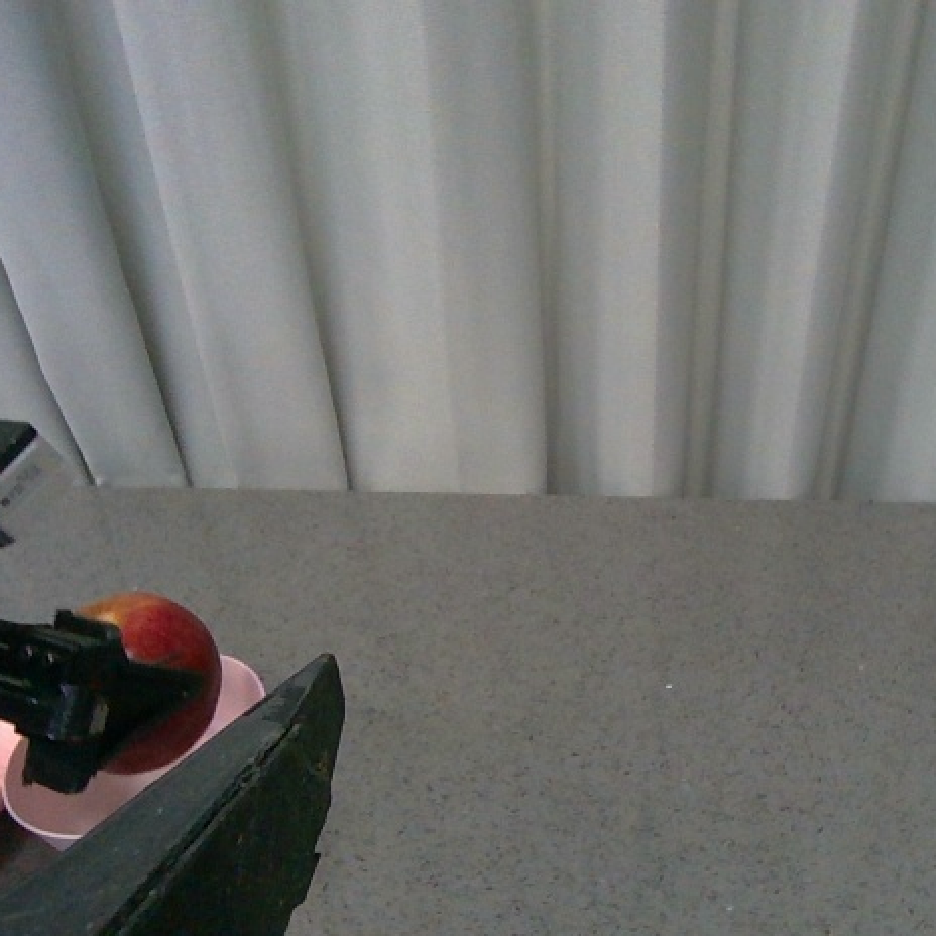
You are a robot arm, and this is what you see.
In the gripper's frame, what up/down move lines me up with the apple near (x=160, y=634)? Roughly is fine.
It's 16 cm down in the gripper's frame.
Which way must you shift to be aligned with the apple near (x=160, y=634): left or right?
Confirmed: left.
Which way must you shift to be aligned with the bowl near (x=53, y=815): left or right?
Confirmed: left.
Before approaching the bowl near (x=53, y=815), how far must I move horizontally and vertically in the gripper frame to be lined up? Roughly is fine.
Move 27 cm left and 27 cm down.
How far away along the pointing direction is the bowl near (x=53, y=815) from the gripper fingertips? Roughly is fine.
18 cm ahead.
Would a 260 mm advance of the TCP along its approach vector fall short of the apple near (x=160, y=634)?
Nope
